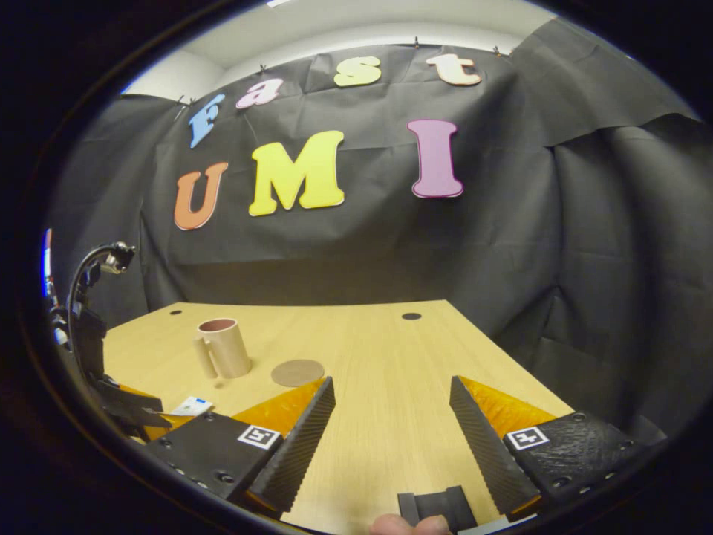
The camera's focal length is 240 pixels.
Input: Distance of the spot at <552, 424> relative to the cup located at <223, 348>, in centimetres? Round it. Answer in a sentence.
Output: The cup located at <223, 348> and the spot at <552, 424> are 44 centimetres apart.
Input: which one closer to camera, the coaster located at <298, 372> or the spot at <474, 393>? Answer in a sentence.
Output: Comparing how far the coaster located at <298, 372> and the spot at <474, 393> are from the camera, the nearer is the spot at <474, 393>.
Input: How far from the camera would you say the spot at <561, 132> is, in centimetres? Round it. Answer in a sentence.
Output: Looking through the camera, the spot at <561, 132> is about 44 centimetres away.
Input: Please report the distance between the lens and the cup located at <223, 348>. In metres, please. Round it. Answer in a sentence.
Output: The range from the camera to the cup located at <223, 348> is 0.35 metres.
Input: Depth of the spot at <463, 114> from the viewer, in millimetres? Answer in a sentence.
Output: Seen from the camera, the spot at <463, 114> lies at a depth of 603 millimetres.
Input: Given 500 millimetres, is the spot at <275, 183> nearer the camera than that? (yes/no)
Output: No
